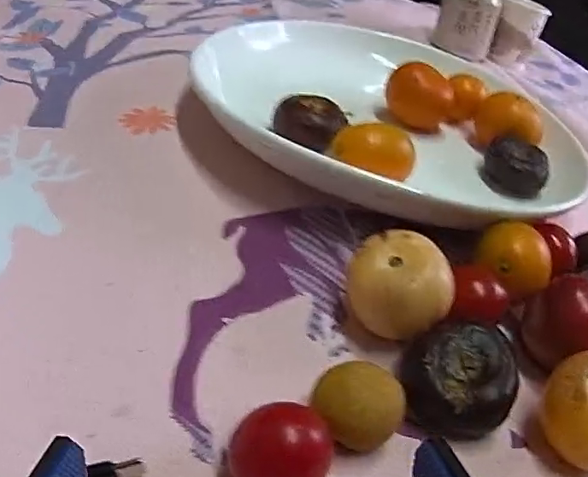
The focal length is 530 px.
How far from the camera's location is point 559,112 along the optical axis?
1.538 ft

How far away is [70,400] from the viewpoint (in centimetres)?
14.9

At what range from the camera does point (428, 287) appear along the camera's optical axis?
18.3 cm

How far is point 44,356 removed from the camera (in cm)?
16.0

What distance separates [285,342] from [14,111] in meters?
0.232

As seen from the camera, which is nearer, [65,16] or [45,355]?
[45,355]

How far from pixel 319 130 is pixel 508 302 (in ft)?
0.425

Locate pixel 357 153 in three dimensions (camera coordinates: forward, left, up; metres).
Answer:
(0.236, -0.029, 0.039)

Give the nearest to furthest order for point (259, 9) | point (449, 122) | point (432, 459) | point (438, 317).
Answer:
point (432, 459) < point (438, 317) < point (449, 122) < point (259, 9)

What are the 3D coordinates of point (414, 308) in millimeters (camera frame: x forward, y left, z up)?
(182, -43, -24)

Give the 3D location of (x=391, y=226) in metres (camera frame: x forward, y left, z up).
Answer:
(0.255, -0.047, 0.006)

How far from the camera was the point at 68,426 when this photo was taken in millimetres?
142

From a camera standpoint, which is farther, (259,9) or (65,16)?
(259,9)

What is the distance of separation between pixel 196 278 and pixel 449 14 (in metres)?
0.466

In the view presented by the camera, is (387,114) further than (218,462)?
Yes

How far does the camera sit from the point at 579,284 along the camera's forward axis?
0.191 m

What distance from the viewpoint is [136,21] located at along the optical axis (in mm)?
449

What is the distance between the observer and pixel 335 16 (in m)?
0.557

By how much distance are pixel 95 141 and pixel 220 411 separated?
7.11 inches

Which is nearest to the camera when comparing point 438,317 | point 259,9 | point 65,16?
point 438,317

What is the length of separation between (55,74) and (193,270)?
0.228 metres

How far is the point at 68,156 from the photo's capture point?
0.848ft

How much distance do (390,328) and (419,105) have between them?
0.182 m
